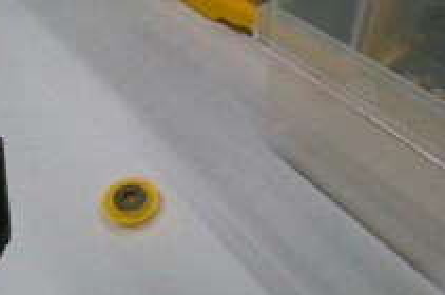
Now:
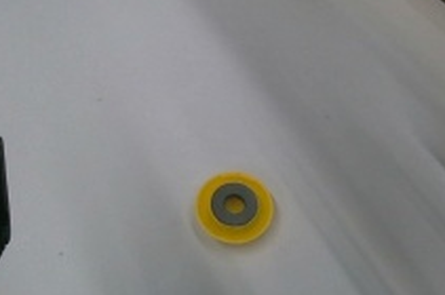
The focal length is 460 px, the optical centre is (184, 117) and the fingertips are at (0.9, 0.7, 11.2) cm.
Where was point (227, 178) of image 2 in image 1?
[124, 182]
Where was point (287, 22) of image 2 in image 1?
[166, 77]
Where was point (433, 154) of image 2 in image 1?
[270, 148]
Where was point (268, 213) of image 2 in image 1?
[155, 201]
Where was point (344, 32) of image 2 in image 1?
[207, 79]
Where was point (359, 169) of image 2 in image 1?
[220, 165]
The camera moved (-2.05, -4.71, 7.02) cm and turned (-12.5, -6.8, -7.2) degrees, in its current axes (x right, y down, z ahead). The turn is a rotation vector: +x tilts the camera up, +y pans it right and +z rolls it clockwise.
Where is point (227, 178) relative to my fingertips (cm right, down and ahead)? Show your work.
In image 1: (124, 182)
Lens distortion: small
Without the rotation = (124, 182) rotated by (12.5, 6.8, 7.2) degrees = (178, 77)
Parallax in y = 77 − 178 = -101 px
Pixels from centre = 77 − 117 = -40 px
Depth = (focal length × move down − pixels from centre × move ahead) ÷ parallax = (460 × (-4.71) − (-40) × 7.02) ÷ (-101) = (-2166.6 − (-280.8)) ÷ (-101) = -1885.8 ÷ (-101) = 18.7 cm
Right of the camera = (x − centre x) × depth ÷ focal length = (227 − 184) × 18.7 ÷ 460 = 1.7 cm
Down from the camera = (y − centre y) × depth ÷ focal length = (178 − 117) × 18.7 ÷ 460 = 2.5 cm
Offset = (right, down, depth) − fingertips = (1.7, 2.5, 18.7) − (0.9, 0.7, 11.2) = (0.8, 1.8, 7.5) cm
Between the fingers? no
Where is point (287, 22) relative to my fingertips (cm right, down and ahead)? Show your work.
In image 1: (166, 77)
Lens distortion: small
Without the rotation = (166, 77) rotated by (12.5, 6.8, 7.2) degrees = (233, -26)
Parallax in x = 233 − 287 = -54 px
Pixels from centre = 233 − 184 = 49 px
Depth = (focal length × move right − pixels from centre × move ahead) ÷ parallax = (460 × (-2.05) − 49 × 7.02) ÷ (-54) = (-943 − 343.98) ÷ (-54) = -1286.98 ÷ (-54) = 23.8 cm
Right of the camera = (x − centre x) × depth ÷ focal length = (287 − 184) × 23.8 ÷ 460 = 5.3 cm
Down from the camera = (y − centre y) × depth ÷ focal length = (22 − 117) × 23.8 ÷ 460 = -4.9 cm
Offset = (right, down, depth) − fingertips = (5.3, -4.9, 23.8) − (0.9, 0.7, 11.2) = (4.4, -5.6, 12.6) cm
Between the fingers? no
